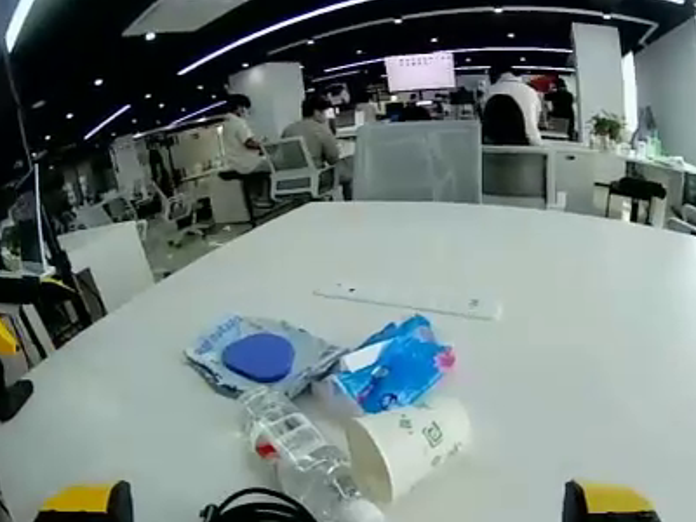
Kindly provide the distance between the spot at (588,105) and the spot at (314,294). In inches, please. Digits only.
190.8
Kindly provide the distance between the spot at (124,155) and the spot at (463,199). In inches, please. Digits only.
213.1
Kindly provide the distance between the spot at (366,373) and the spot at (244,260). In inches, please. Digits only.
23.3
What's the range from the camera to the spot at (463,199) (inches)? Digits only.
46.5
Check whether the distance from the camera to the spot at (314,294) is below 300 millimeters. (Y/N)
N.
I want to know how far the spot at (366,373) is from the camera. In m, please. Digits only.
0.350
